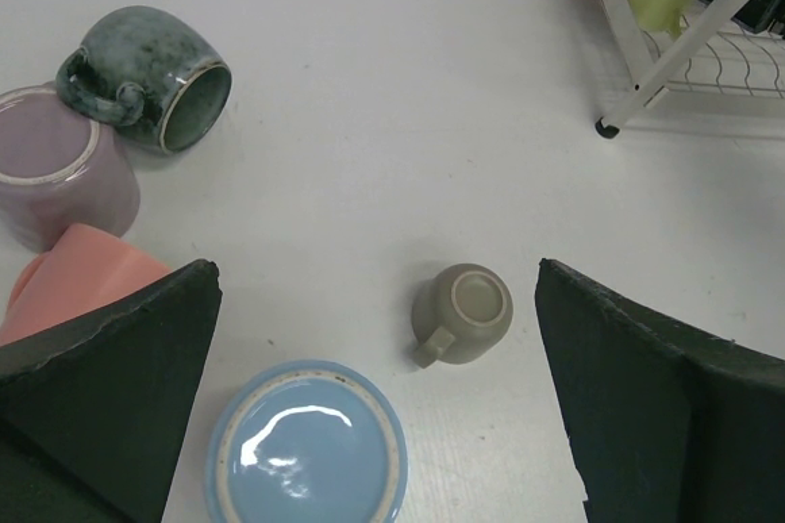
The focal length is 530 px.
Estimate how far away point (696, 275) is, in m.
0.475
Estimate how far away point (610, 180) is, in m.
0.506
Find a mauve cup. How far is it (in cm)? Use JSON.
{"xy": [52, 170], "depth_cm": 30.5}
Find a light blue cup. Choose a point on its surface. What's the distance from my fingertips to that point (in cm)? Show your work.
Where the fingertips would meet: pixel (379, 268), depth ≈ 14.9 cm
Light blue cup: pixel (307, 445), depth ≈ 26.5 cm
Ahead = object depth - fingertip depth = 26.5 - 14.9 = 11.6 cm
Right of the fingertips ≈ -3.6 cm
Down from the fingertips ≈ 10.3 cm
Distance = sqrt(ahead^2 + right^2 + down^2) = sqrt(11.6^2 + (-3.6)^2 + 10.3^2) = 15.9 cm
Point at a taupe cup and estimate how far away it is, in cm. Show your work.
Position in the image: (464, 310)
Edge pixels: (412, 318), (512, 308)
Size in pixels = sqrt((512 - 412)^2 + (318 - 308)^2) = 100 px
Physical size ≈ 7.1 cm
Depth = focal length * physical size / size in pixels = 530 * 7.1 / 100 = 37.6 cm
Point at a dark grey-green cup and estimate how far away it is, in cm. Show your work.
Position in the image: (142, 76)
Edge pixels: (83, 41), (219, 113)
Size in pixels = sqrt((219 - 83)^2 + (113 - 41)^2) = 154 px
Physical size ≈ 10.7 cm
Depth = focal length * physical size / size in pixels = 530 * 10.7 / 154 = 36.8 cm
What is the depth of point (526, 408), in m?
0.384
